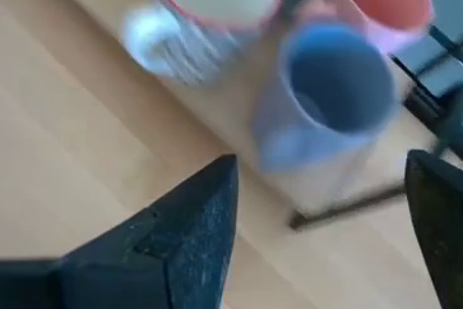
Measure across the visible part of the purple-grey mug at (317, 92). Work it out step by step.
Actual span ≈ 8.9 cm
Edge pixels: (297, 29), (336, 153)
Apparent span = √((336 - 297)² + (153 - 29)²) = 130 px
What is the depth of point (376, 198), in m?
0.259
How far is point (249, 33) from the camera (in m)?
0.270
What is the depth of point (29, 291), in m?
0.037
